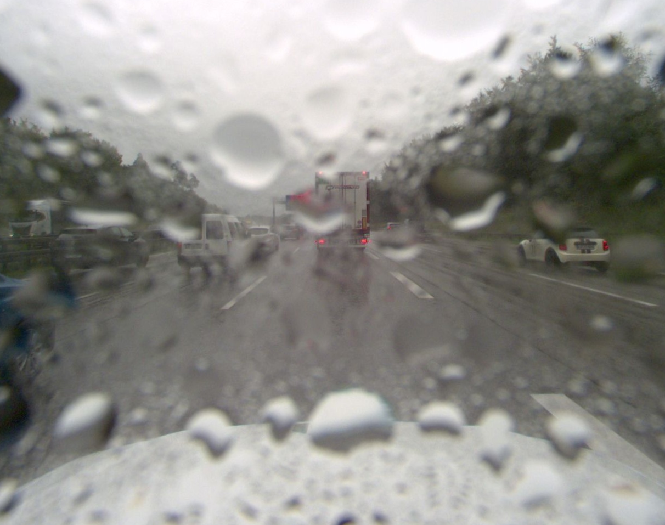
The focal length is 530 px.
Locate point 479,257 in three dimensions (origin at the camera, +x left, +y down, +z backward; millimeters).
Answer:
(-6231, -248, -22612)

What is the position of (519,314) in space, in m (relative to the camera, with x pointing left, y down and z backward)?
(-2.99, 0.80, -8.61)

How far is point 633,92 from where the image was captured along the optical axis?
37.3 m

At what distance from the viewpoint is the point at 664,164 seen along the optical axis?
44.3 m

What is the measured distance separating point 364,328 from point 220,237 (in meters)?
10.8

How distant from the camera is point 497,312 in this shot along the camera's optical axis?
8.95m

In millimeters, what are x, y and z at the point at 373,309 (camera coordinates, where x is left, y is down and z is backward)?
(-1938, 2110, -25405)

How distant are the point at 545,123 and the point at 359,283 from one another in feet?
102

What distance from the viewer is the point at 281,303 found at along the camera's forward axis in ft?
33.2

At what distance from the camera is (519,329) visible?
7453 mm

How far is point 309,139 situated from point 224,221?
974 centimetres

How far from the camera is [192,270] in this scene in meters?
16.6

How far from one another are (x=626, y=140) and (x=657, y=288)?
28.0 m

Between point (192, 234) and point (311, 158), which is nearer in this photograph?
point (192, 234)

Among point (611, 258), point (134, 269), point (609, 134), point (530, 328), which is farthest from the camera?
point (609, 134)

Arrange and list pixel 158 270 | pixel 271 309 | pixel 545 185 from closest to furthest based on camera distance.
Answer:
pixel 271 309, pixel 158 270, pixel 545 185

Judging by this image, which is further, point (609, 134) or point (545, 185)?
point (545, 185)

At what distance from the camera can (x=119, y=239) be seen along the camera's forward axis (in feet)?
53.6

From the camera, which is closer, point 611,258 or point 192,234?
point 611,258

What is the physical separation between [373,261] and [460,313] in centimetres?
1668

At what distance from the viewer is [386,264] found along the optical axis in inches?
1001

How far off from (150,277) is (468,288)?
9.56 meters

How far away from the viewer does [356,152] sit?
81.8 feet
